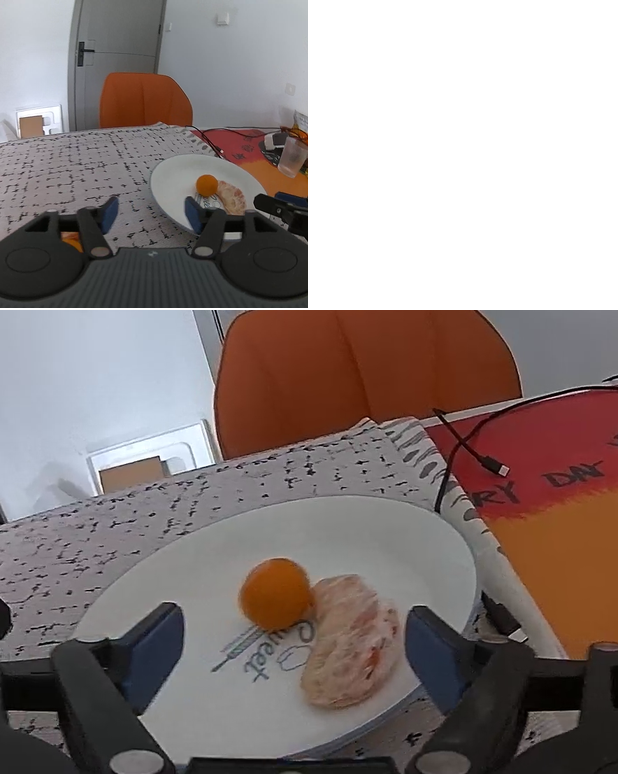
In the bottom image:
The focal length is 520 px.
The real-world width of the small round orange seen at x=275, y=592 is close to 3.8 centimetres.
